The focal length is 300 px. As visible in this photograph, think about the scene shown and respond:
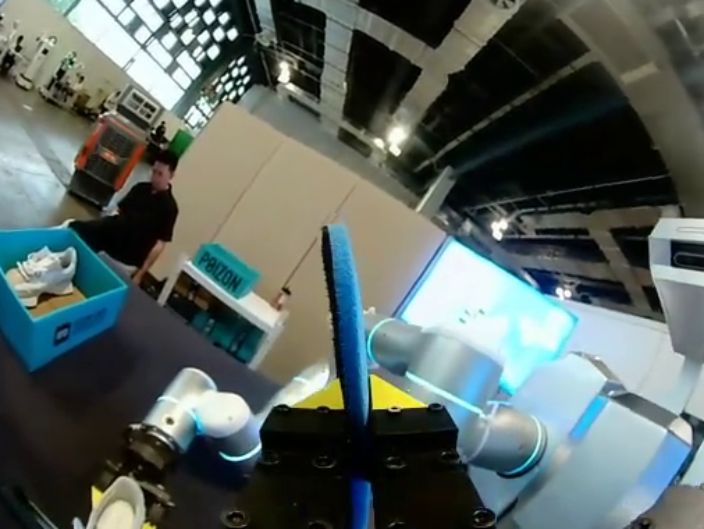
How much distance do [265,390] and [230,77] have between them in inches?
327.70

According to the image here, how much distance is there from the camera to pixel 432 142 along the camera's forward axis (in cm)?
622.9

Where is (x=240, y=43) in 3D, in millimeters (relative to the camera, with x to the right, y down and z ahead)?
(-3095, -5971, 5902)

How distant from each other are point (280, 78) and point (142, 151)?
18.127ft

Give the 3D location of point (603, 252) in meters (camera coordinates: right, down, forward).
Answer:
(5.779, -0.275, 4.955)

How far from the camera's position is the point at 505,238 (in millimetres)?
7088

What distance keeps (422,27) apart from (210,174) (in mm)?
3971

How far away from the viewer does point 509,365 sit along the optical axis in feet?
5.130

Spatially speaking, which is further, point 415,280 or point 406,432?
point 415,280

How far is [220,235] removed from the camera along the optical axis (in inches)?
88.03

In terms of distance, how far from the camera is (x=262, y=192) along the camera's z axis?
2263 millimetres

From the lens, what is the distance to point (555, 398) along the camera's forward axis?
0.395 metres

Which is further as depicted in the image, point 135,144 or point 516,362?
point 135,144

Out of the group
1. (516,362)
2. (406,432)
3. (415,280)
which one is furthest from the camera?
(415,280)

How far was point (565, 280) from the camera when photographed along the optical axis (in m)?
6.317

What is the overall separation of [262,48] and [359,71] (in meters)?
3.138

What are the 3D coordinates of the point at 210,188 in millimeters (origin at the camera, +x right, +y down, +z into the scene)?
(-1204, -643, 2245)

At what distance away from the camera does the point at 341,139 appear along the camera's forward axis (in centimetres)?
732.5

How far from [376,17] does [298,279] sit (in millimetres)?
4564

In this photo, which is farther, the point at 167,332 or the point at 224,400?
the point at 167,332

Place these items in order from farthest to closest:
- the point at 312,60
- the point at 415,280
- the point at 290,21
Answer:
1. the point at 312,60
2. the point at 290,21
3. the point at 415,280

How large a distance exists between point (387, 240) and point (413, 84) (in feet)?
14.333

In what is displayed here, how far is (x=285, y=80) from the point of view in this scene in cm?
678.4
